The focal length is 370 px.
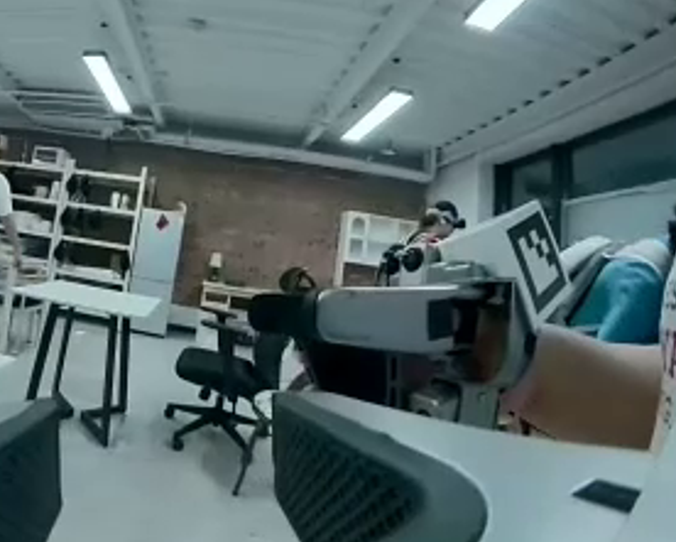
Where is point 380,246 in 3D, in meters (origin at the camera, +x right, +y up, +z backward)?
(0.571, 0.319, -5.226)

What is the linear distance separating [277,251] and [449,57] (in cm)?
298.9

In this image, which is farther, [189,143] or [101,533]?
[189,143]

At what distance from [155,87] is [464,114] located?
130.96 inches

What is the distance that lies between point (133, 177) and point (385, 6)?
10.709ft

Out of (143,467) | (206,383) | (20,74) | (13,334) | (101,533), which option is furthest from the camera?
(20,74)

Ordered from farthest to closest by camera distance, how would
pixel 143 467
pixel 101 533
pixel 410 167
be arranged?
pixel 410 167, pixel 143 467, pixel 101 533

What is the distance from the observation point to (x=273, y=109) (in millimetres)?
4103

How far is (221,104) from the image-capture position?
393.9 cm

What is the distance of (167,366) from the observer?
303.0 cm

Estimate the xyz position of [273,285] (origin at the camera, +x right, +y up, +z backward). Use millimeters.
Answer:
(-818, -199, -4870)

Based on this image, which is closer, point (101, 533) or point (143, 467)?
point (101, 533)

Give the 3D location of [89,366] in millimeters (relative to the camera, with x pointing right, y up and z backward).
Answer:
(-1843, -830, -2417)

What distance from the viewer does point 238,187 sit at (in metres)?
4.62

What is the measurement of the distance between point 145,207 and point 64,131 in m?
1.60

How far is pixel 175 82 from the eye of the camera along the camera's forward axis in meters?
3.33

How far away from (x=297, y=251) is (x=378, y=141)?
1.80 meters

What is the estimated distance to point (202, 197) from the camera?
4.44 metres

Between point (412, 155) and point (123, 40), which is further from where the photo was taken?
point (412, 155)

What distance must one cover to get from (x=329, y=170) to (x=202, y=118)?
185.8 cm

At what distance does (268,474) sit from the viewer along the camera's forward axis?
182.9 centimetres

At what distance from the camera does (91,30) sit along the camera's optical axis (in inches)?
87.67

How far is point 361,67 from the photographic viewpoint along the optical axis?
2.96 meters
